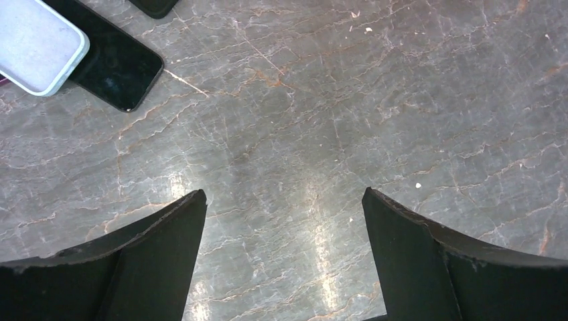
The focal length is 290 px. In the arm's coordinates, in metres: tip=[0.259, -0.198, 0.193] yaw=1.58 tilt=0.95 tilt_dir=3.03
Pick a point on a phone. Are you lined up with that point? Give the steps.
Phone: pixel (117, 71)
Where the gripper would land if it went straight down: (257, 187)
Gap right in the picture ≈ -0.146 m
Gap up in the picture ≈ 0.118 m
Picture right, in the arm's axes = (cos(yaw), sin(yaw)) = (cos(1.58), sin(1.58)) = (-0.009, 1.000)
Picture up, in the arm's axes = (-sin(yaw), cos(yaw)) = (-1.000, -0.009)
Move = gap right × picture right + gap up × picture up = -0.146 × (-0.009, 1.000) + 0.118 × (-1.000, -0.009) = (-0.117, -0.147) m
Target = tip + move = (0.259, -0.198) + (-0.117, -0.147) = (0.142, -0.345) m
Distance to move = √((-0.117)² + (-0.147)²) = 0.188 m
Lined up (within 0.02 m)? 0.188 ≥ 0.02, so no
